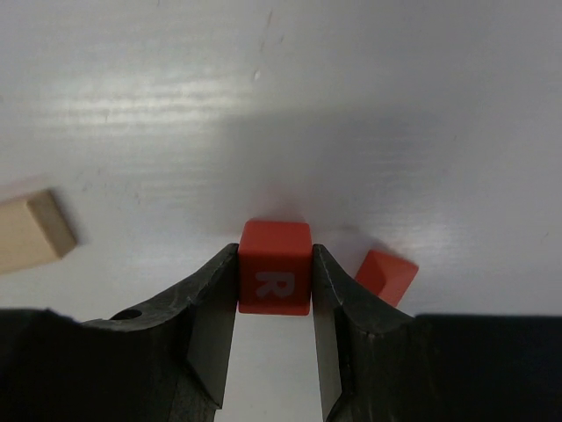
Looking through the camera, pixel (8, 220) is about 14.2 centimeters away.
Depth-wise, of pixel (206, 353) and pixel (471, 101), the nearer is pixel (206, 353).
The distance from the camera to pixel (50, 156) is 14.7 centimeters.
